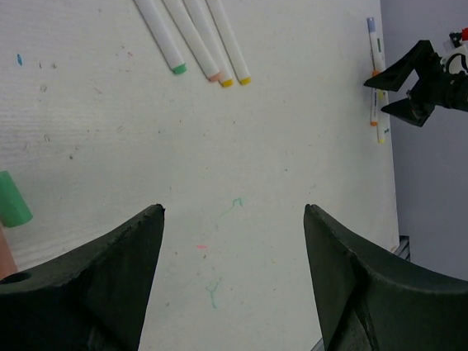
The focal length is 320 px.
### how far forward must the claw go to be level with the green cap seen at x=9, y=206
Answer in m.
0.015 m

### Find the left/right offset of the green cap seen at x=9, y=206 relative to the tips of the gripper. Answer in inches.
5.0 in left

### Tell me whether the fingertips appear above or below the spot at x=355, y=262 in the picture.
above

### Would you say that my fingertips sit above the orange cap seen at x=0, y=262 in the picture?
yes

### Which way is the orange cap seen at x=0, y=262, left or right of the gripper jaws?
left

